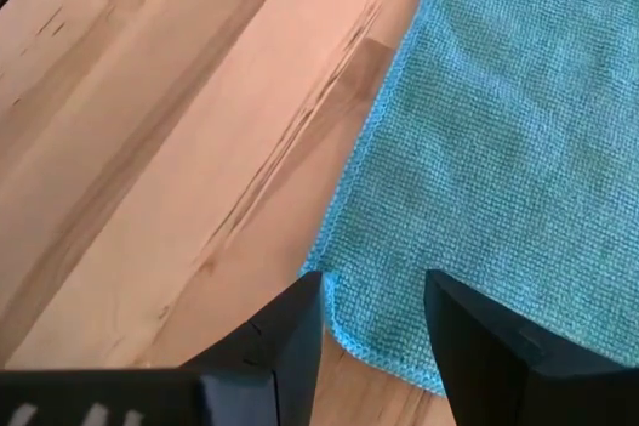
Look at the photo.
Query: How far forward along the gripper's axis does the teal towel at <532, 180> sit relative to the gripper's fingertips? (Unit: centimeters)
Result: 4.7
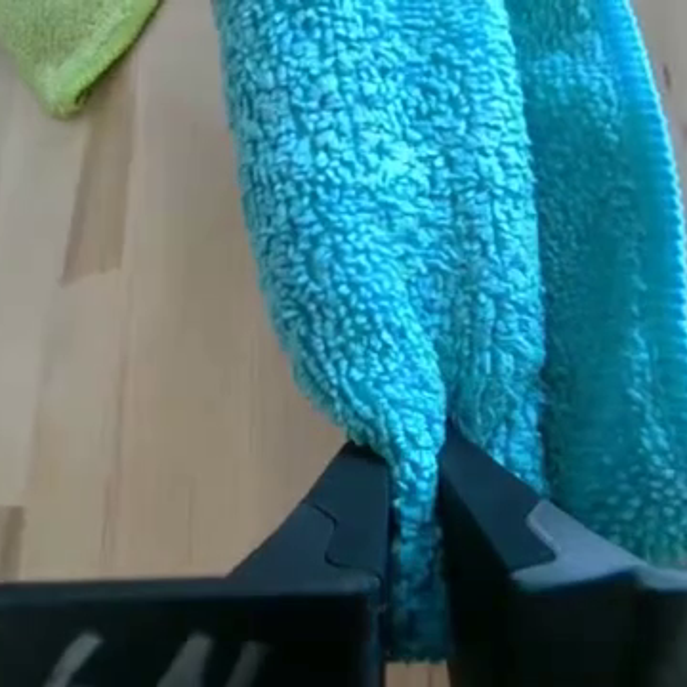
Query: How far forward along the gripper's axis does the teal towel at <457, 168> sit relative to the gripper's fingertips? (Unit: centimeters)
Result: 1.4
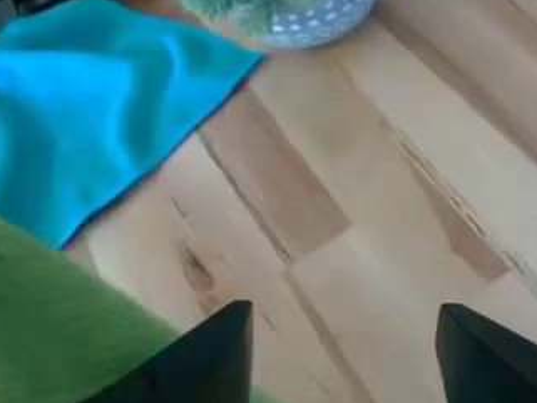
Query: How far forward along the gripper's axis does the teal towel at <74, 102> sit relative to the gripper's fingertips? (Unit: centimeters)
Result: 26.8
